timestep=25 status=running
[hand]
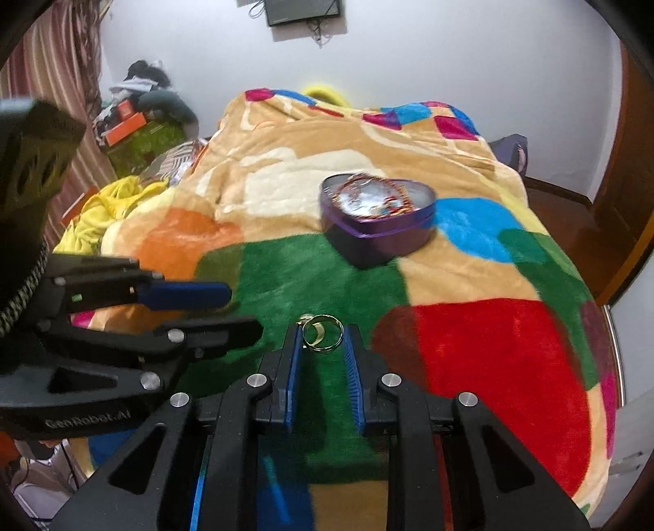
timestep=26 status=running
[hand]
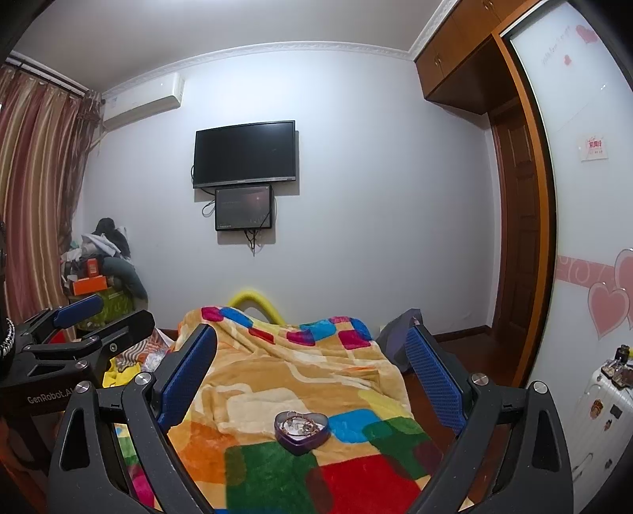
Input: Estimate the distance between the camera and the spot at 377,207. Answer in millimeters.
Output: 1628 millimetres.
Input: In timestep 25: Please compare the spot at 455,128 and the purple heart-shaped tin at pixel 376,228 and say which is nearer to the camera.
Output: The purple heart-shaped tin at pixel 376,228.
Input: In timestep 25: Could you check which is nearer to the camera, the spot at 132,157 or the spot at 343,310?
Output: The spot at 343,310.
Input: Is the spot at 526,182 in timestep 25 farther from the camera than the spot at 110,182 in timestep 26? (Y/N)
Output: N.
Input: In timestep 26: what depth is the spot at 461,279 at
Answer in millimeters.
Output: 1721 millimetres.
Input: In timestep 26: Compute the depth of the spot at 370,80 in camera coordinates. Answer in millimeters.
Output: 1496 millimetres.
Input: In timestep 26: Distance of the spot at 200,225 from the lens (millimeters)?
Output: 1616 millimetres.
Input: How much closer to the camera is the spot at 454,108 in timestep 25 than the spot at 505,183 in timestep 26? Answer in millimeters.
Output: 901 millimetres.
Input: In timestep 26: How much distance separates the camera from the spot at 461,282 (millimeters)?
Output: 1724 millimetres.
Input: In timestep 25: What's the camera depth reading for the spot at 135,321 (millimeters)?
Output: 136 millimetres.
